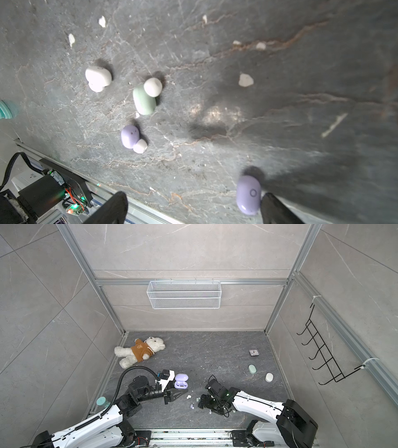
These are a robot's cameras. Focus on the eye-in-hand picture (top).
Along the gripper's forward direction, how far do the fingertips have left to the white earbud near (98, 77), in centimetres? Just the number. 6.2
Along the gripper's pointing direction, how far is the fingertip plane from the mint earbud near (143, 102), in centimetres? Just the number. 3.7
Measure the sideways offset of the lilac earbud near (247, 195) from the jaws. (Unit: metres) right by 0.036
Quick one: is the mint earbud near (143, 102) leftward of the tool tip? yes
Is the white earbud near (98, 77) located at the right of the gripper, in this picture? no
